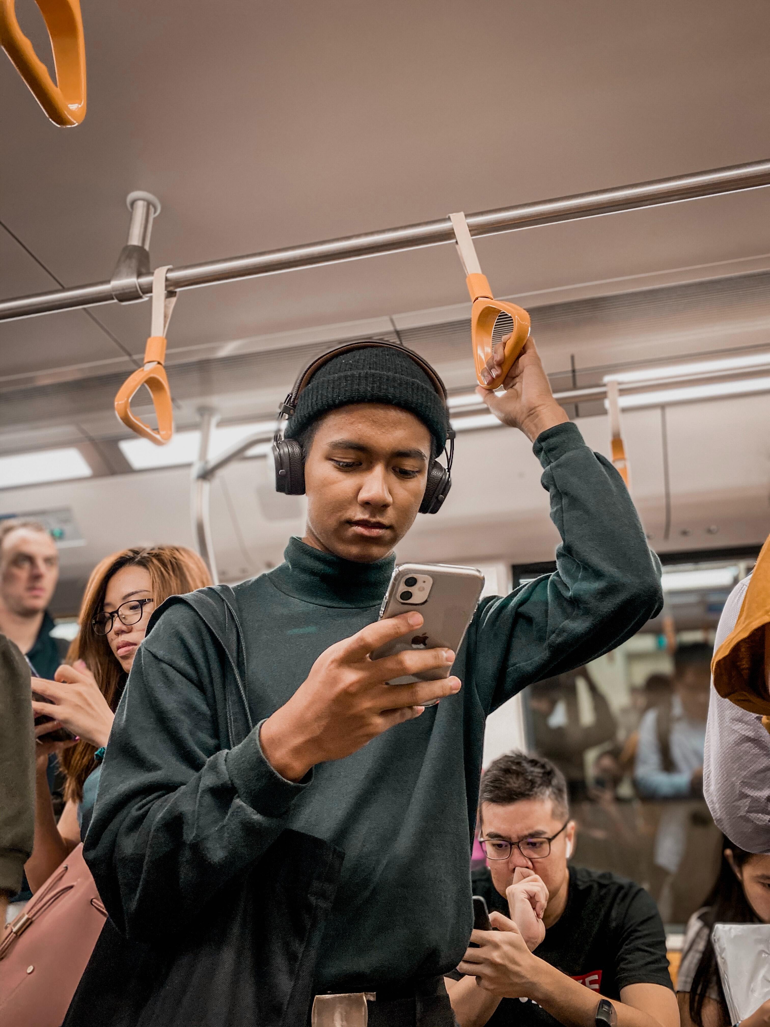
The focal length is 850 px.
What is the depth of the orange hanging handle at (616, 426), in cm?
219.5
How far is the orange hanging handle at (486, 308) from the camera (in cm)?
152.0
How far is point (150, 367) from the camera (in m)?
1.77
